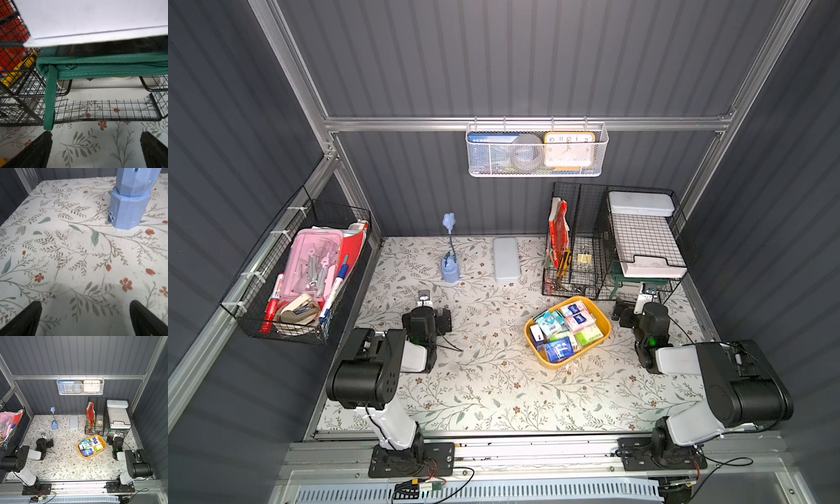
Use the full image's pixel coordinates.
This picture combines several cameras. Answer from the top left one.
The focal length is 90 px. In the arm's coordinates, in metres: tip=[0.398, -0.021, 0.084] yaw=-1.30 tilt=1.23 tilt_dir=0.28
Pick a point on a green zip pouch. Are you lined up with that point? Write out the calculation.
Green zip pouch: at (106, 65)
Spot straight below the gripper: (98, 152)
Gap right in the image ≈ 0.012 m
Gap up in the image ≈ 0.068 m
Image right, in the arm's axes = (cos(yaw), sin(yaw)) = (cos(-1.30), sin(-1.30)) = (0.267, -0.964)
Image up, in the arm's axes = (-sin(yaw), cos(yaw)) = (0.964, 0.267)
Move = gap right · image right + gap up · image up = 0.012 · (0.267, -0.964) + 0.068 · (0.964, 0.267) = (0.069, 0.007) m
Target = tip + move = (0.398, -0.021) + (0.069, 0.007) = (0.467, -0.014) m
Distance to move = √(0.069² + 0.007²) = 0.069 m
Lined up (within 0.02 m)? 0.069 ≥ 0.02, so no
